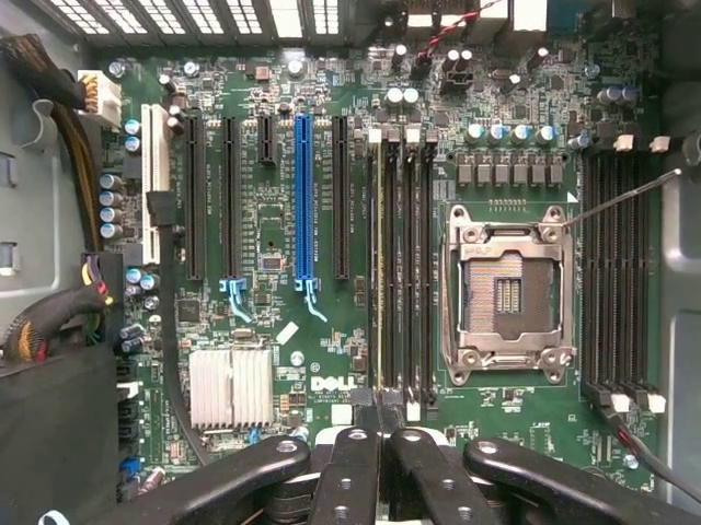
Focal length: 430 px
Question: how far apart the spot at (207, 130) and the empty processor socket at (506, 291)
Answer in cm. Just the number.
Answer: 19.7

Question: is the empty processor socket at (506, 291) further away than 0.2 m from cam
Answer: Yes

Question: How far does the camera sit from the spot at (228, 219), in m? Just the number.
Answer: 0.240

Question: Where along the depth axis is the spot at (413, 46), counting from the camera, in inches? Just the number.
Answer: 9.7

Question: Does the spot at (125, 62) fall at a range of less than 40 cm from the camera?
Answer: Yes

